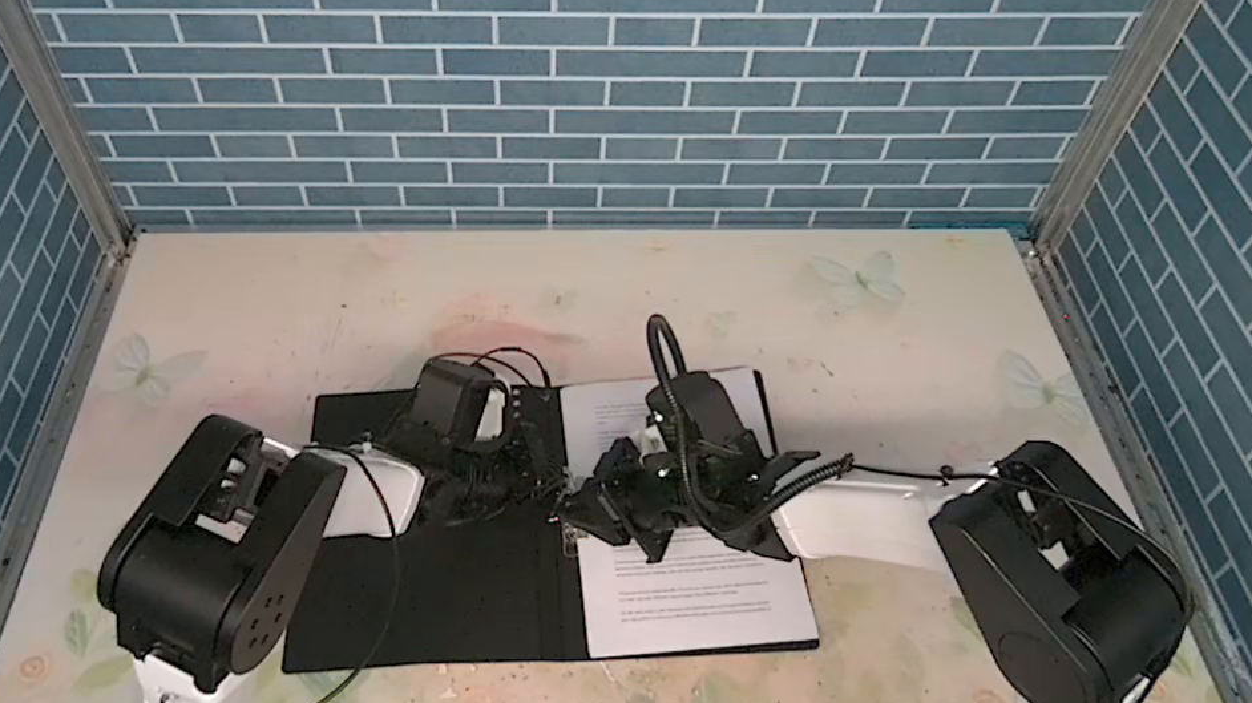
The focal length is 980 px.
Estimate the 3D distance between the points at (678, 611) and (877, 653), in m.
0.18
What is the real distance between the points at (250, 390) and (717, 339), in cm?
53.4
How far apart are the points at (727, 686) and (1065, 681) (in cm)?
41.2
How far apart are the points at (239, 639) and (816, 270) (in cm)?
87.9
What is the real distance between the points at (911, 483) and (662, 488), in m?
0.26
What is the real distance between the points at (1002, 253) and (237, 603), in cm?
106.6
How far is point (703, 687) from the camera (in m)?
0.88
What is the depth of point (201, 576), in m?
0.53
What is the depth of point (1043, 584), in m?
0.52
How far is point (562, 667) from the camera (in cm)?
88.9
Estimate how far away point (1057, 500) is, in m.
0.54
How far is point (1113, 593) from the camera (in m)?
0.52
